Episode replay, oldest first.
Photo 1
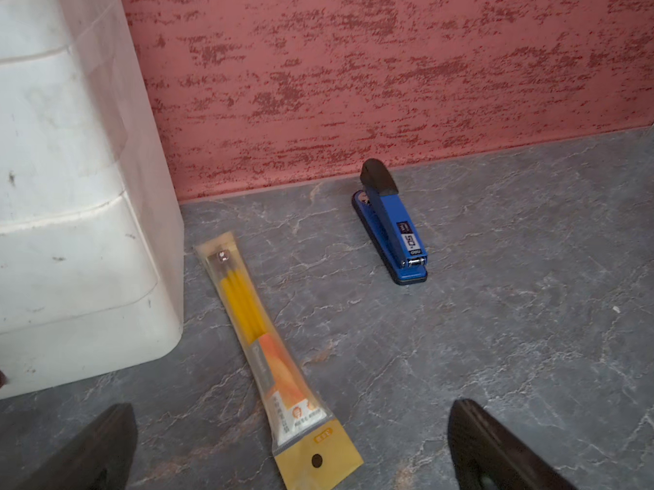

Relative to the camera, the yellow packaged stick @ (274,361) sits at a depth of 11 in.
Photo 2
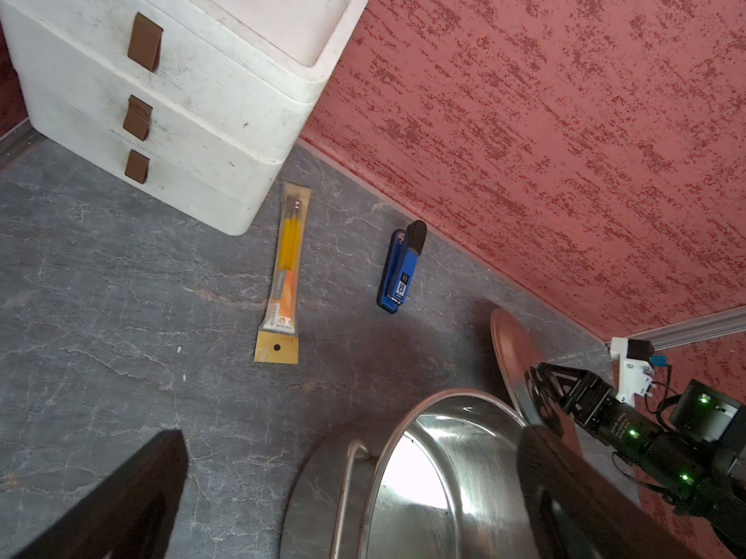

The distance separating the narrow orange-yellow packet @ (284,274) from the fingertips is 15 in.
